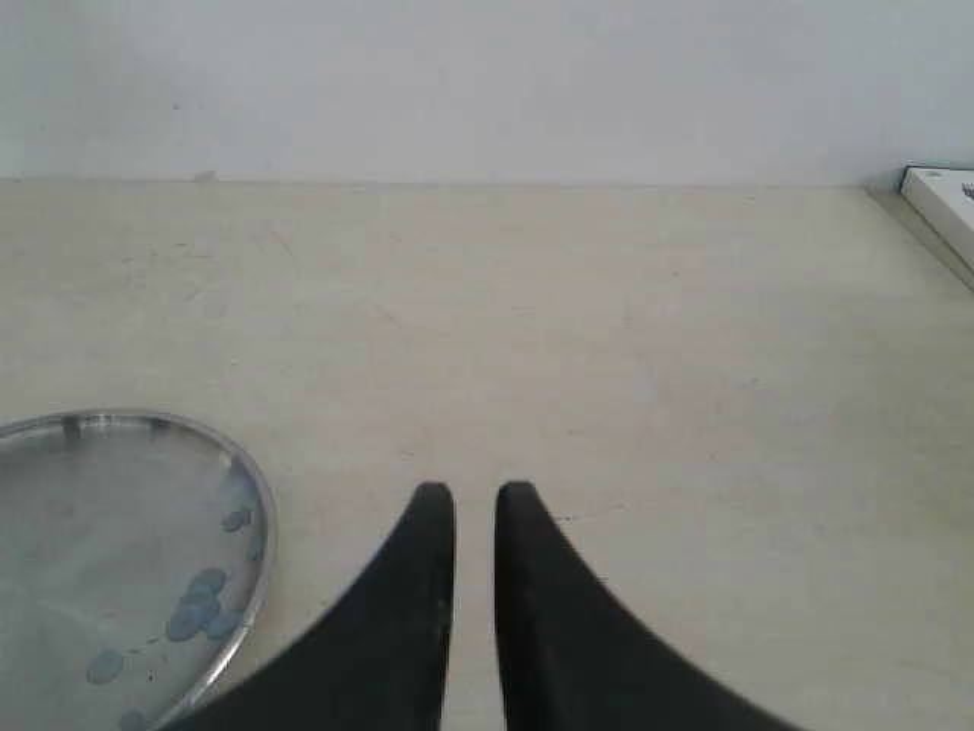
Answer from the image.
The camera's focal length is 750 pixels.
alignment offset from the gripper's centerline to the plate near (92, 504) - 7 inches left / 5 inches down
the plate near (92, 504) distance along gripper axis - 8 inches
